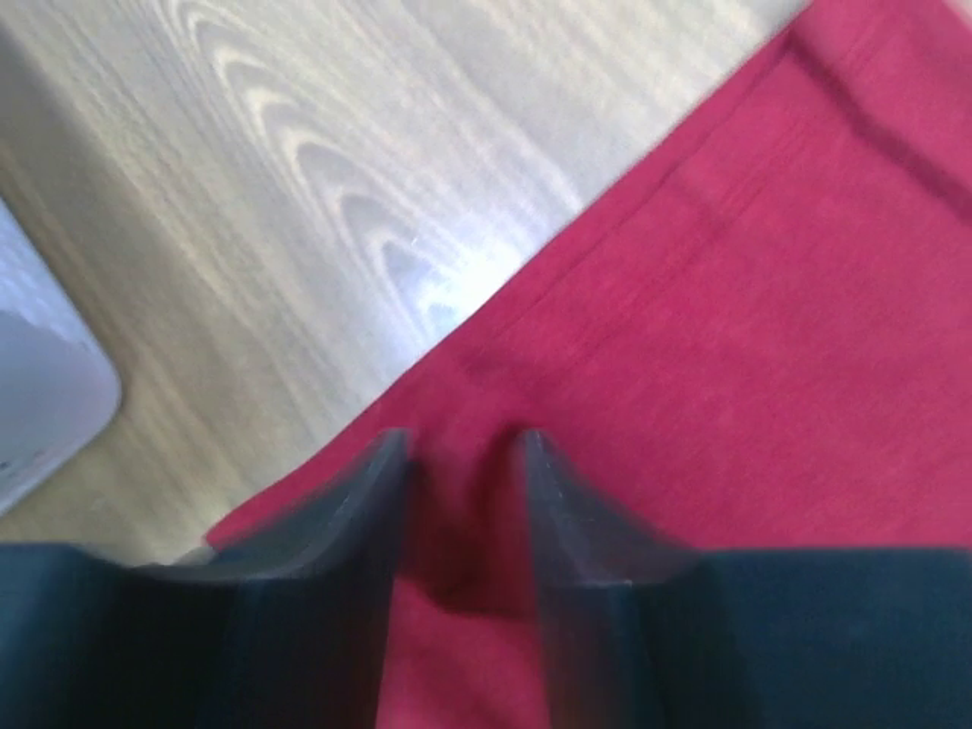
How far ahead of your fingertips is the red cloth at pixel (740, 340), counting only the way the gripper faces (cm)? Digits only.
4.6
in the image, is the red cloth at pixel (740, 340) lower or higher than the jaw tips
higher
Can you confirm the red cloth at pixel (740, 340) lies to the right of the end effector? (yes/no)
yes
